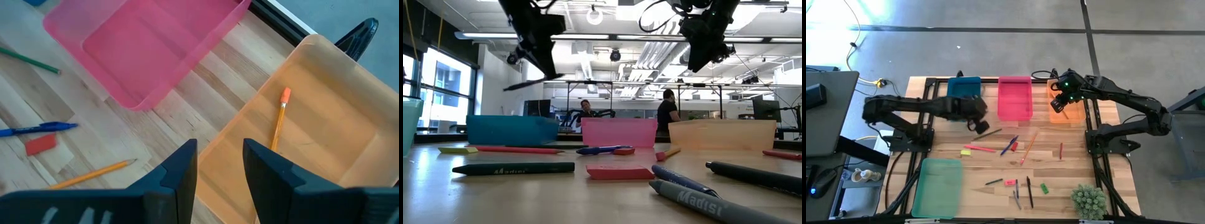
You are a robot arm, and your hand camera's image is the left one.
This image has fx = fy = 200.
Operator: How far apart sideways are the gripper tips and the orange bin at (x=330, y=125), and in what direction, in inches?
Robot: right by 7.2in
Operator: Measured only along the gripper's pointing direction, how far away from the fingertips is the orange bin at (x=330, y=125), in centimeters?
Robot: 18.3cm
